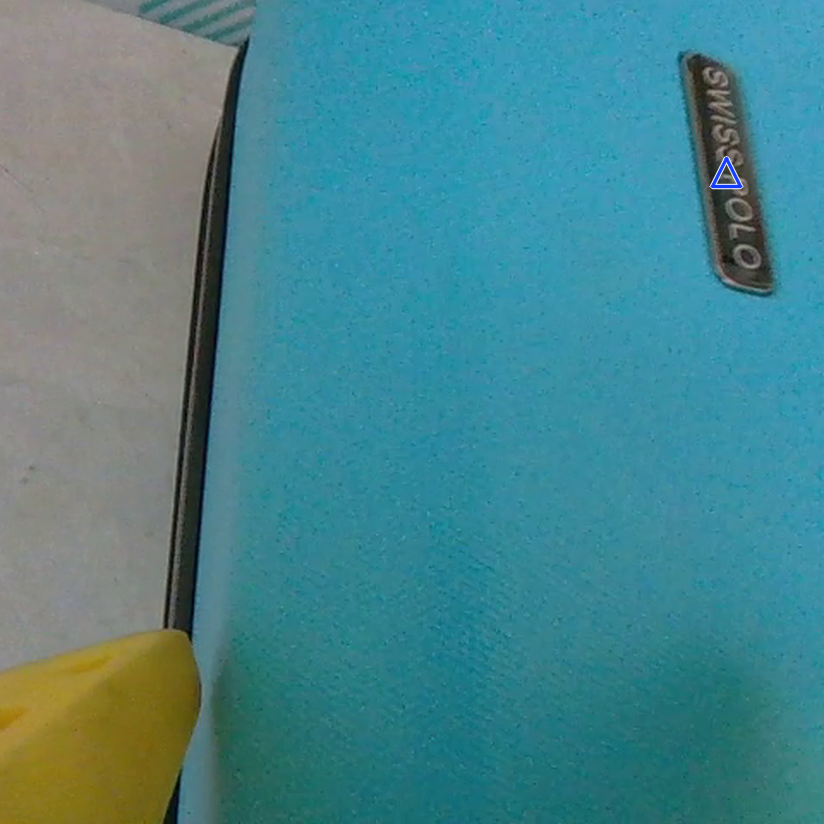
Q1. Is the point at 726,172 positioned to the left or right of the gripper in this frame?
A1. Right.

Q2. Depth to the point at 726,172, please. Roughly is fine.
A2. 6 inches.

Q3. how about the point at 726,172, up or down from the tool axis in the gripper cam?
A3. Up.

